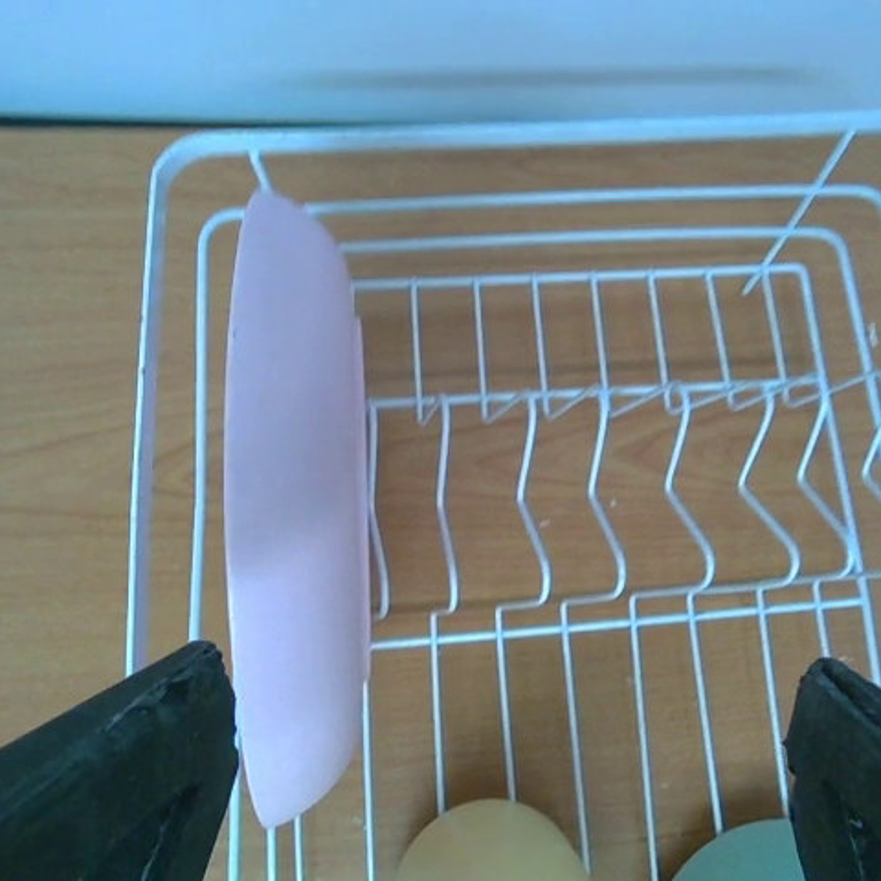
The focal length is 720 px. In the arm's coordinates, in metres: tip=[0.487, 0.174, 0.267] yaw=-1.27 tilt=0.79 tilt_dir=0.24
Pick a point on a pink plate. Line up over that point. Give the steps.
Pink plate: pixel (300, 569)
Where the gripper would land: (491, 667)
Offset right in the image ≈ -0.045 m
Offset up in the image ≈ 0.021 m
Image right, in the arm's axes = (cos(yaw), sin(yaw)) = (cos(-1.27), sin(-1.27)) = (0.296, -0.955)
Image up, in the arm's axes = (-sin(yaw), cos(yaw)) = (0.955, 0.296)
Move = offset right × image right + offset up × image up = -0.045 × (0.296, -0.955) + 0.021 × (0.955, 0.296) = (0.007, 0.049) m
Target = tip + move = (0.487, 0.174) + (0.007, 0.049) = (0.494, 0.223) m
Distance to move = √(0.007² + 0.049²) = 0.049 m
Lined up already (within 0.02 m)? 0.049 ≥ 0.02, so no
